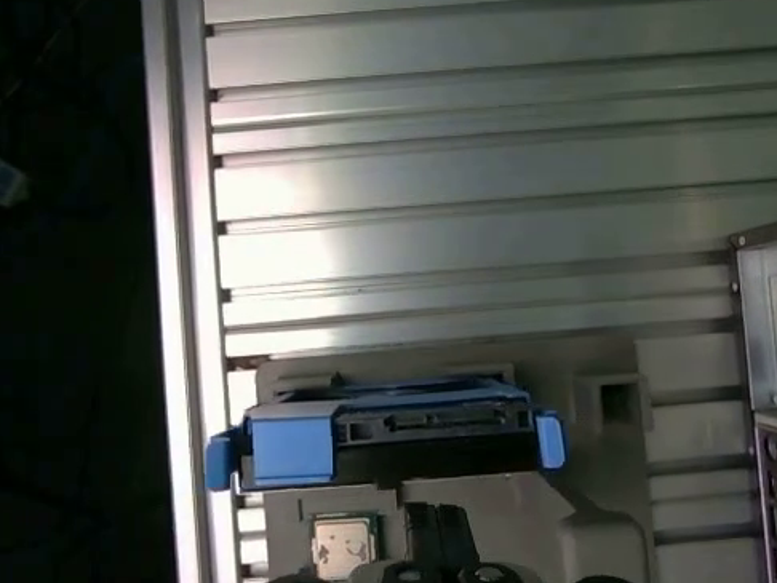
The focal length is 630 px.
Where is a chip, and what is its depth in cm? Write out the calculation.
Pixel: (346, 545)
Edge pixels: (312, 546), (381, 546)
Span in pixels = 381 - 312 = 69 px
Actual span ≈ 3.7 cm
Depth = focal length · actual span / span in pixels = 630 · 3.7 / 69 = 33.8 cm
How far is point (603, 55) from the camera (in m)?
0.38
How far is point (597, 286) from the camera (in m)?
0.37
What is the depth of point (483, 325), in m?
0.37
